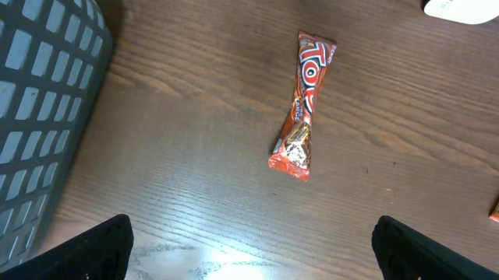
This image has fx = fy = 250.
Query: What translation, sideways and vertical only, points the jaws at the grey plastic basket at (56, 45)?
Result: 0.158 metres to the left, then 0.052 metres up
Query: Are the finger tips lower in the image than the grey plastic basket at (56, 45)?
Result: yes
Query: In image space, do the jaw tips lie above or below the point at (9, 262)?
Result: above
